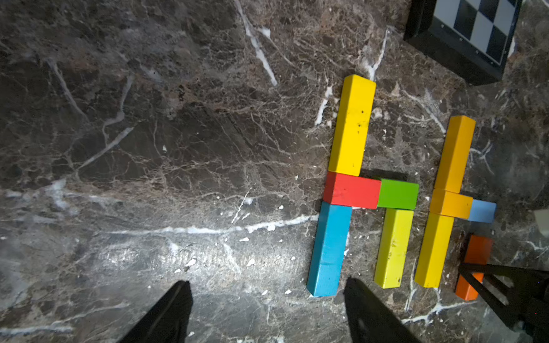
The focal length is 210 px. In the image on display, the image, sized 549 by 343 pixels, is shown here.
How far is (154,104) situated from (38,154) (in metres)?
0.080

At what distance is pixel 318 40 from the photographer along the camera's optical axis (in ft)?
0.659

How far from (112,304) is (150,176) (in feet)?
0.323

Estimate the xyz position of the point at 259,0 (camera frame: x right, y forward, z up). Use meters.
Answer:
(-0.013, 0.176, 0.136)

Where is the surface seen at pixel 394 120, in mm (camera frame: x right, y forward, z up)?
(138, 249, 55)

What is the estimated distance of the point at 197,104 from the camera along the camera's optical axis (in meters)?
0.167

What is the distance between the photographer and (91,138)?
0.143 m

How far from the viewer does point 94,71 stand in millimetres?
139

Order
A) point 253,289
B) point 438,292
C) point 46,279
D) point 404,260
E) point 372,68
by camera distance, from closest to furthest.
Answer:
1. point 46,279
2. point 253,289
3. point 372,68
4. point 404,260
5. point 438,292

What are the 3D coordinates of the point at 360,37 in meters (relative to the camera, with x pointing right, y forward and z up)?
(0.087, 0.219, 0.129)

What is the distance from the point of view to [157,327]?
0.220 feet

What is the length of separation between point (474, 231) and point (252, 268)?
0.355 m

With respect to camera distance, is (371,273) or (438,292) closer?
(371,273)

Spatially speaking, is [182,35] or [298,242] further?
[298,242]

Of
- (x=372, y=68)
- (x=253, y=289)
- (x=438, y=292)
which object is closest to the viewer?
(x=253, y=289)

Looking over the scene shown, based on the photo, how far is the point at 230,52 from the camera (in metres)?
0.172

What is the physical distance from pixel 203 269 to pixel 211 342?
0.068 metres

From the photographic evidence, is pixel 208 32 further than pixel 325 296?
No

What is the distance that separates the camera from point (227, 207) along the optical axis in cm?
18.5

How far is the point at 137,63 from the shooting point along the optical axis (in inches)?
5.83

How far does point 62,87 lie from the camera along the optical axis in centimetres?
13.4

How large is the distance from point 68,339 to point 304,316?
20.3 cm

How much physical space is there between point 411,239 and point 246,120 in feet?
0.851
